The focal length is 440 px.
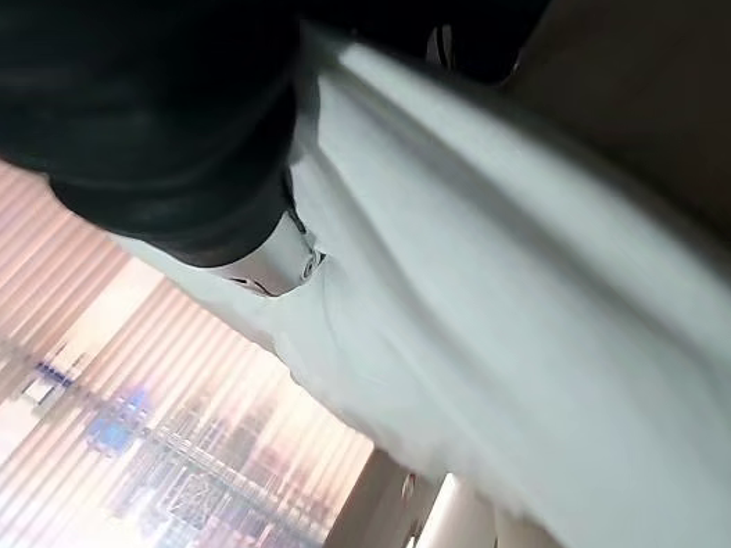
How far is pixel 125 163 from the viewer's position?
0.086 metres

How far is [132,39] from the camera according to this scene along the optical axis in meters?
0.085

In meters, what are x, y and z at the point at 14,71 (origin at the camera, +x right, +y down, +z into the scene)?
(-0.067, -0.039, 0.079)

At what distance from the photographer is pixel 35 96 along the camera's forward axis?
77 millimetres

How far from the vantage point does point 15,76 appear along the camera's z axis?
7.7 cm

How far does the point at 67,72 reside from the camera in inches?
2.92

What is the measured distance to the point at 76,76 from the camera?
0.075 meters

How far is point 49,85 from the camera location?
0.248ft

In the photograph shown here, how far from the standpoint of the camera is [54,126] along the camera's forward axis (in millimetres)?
82

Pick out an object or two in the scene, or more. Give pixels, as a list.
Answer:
- duvet (511,333)
